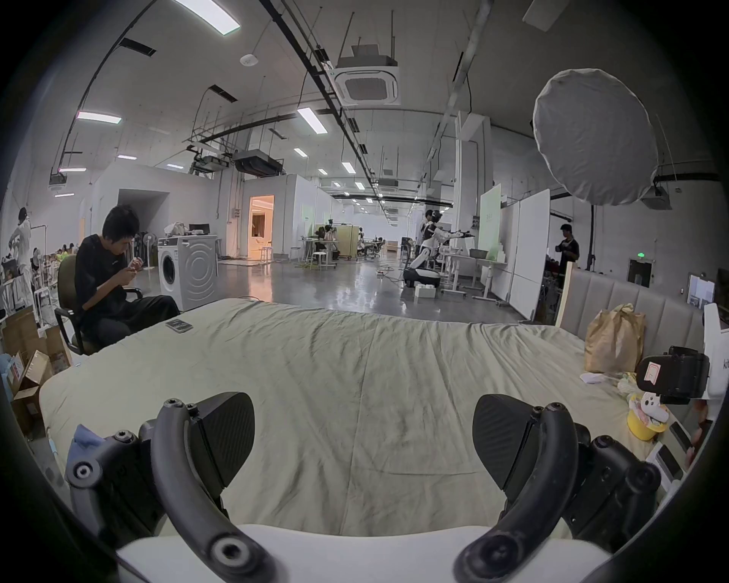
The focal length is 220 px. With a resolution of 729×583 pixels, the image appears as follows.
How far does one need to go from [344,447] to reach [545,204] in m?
3.122

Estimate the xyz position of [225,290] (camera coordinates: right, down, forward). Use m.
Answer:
(-2.377, -0.040, 3.221)

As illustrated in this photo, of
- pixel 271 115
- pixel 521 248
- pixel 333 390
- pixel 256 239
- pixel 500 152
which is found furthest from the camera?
pixel 256 239

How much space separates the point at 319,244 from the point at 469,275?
4.300 metres

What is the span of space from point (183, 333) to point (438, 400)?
2.836 feet

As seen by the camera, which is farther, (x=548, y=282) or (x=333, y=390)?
(x=548, y=282)

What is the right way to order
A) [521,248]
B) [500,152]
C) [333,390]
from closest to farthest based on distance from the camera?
1. [333,390]
2. [521,248]
3. [500,152]

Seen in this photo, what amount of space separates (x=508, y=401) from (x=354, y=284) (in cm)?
414.9

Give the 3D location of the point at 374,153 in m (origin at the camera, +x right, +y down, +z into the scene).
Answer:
(0.341, -4.967, 6.735)

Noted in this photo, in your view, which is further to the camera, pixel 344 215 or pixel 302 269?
pixel 344 215

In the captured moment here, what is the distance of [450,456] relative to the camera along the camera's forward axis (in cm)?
29.3

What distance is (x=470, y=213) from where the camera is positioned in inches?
203.57

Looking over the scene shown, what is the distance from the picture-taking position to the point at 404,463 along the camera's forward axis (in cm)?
28.6

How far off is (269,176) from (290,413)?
7.916 m

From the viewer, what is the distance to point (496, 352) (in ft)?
2.241

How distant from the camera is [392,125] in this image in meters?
5.358

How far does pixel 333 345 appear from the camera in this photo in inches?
27.56

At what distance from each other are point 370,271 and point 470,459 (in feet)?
17.437

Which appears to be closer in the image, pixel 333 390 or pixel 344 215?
pixel 333 390

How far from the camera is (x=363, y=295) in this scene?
11.289ft

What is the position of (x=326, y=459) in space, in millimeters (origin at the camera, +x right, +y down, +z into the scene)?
(-63, 276, 284)

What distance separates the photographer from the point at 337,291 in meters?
3.578

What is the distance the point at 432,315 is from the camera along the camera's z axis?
8.682ft
